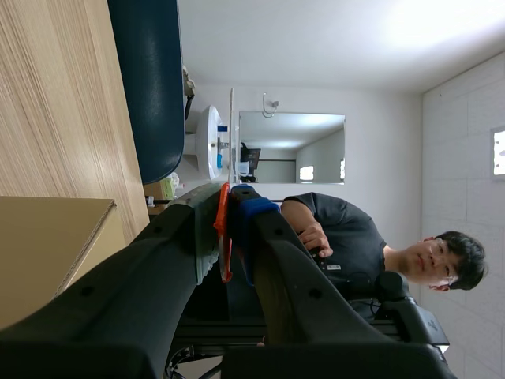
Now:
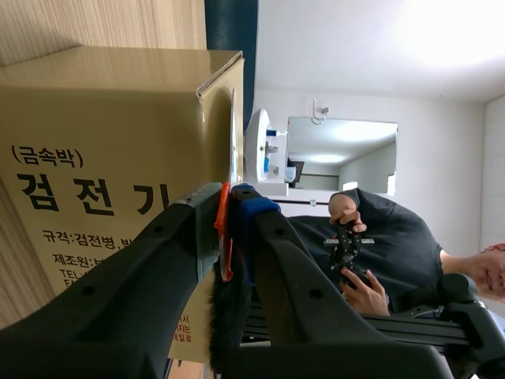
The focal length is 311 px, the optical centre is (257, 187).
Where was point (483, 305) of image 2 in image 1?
[412, 301]
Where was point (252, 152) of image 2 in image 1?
[203, 149]
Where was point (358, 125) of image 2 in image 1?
[308, 117]
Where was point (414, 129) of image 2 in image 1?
[360, 119]
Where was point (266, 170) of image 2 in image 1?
[219, 167]
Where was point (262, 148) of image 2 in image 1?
[214, 145]
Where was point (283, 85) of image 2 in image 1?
[232, 79]
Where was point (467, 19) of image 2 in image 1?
[400, 19]
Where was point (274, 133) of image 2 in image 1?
[225, 128]
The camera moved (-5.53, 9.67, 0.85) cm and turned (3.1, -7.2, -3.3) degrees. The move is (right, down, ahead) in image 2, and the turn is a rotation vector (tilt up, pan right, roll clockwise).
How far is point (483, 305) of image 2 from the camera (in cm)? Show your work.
Same point in image 1: (412, 301)
Lens distortion: small
Corrected for the turn = (412, 301) rotated by (-3.1, 7.2, 3.3) degrees = (461, 341)
Shift in y = 341 - 305 = 36 px
Pixels from centre = 341 - 187 = 154 px
Depth = (focal length · move down - pixels from centre · move ahead) / shift = (311 · 9.67 - 154 · 0.85) / 36 = (3007.37 - 130.9) / 36 = 2876.47 / 36 = 79.9 cm
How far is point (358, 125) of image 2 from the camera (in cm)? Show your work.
Same point in image 1: (308, 117)
Lens distortion: small
Corrected for the turn = (308, 117) rotated by (-3.1, 7.2, 3.3) degrees = (352, 137)
Shift in y = 137 - 125 = 12 px
Pixels from centre = 137 - 187 = -50 px
Depth = (focal length · move down - pixels from centre · move ahead) / shift = (311 · 9.67 - (-50) · 0.85) / 12 = (3007.37 - (-42.5)) / 12 = 3049.87 / 12 = 254.2 cm
